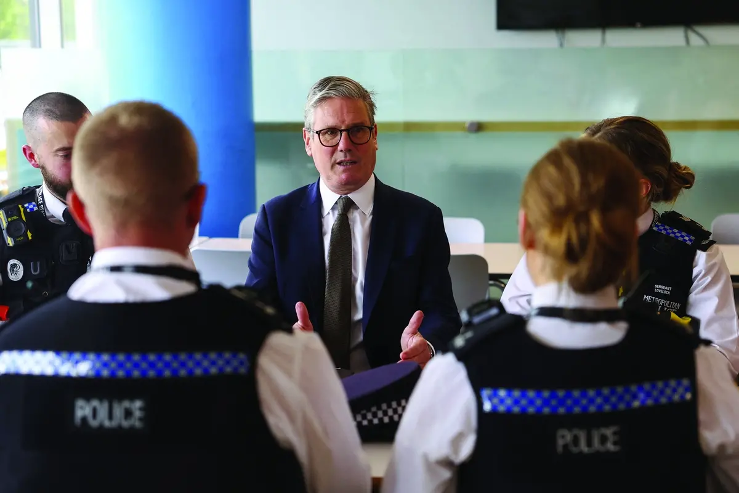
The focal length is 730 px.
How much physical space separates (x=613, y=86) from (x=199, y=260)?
12.3ft

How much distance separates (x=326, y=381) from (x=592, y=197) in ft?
1.57

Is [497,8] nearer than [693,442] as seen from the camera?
No

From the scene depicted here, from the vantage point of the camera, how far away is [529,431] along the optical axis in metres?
1.05

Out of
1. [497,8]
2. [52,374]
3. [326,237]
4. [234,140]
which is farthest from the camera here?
[497,8]

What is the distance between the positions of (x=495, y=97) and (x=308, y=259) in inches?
143

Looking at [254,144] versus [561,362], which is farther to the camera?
[254,144]

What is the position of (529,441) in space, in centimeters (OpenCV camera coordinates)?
(23, 28, 105)

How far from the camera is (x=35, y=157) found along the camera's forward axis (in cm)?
219

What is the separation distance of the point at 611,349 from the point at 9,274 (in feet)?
5.94

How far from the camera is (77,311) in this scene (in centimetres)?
103

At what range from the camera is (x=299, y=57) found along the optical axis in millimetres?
5309

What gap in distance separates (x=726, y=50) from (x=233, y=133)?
3.54 m

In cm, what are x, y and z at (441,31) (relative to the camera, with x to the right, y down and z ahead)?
(60, -179, 606)

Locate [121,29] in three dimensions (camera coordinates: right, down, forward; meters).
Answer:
(-1.50, -1.31, 4.40)

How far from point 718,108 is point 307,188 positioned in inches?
164

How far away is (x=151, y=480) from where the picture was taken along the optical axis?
0.99 meters

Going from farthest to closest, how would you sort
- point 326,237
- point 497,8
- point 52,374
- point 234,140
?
point 497,8 → point 234,140 → point 326,237 → point 52,374

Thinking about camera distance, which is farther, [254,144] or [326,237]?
[254,144]

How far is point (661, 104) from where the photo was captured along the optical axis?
17.5 feet

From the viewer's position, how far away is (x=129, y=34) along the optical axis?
14.4 feet

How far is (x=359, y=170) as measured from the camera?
215 centimetres

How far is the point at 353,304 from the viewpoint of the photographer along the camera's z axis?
6.89ft
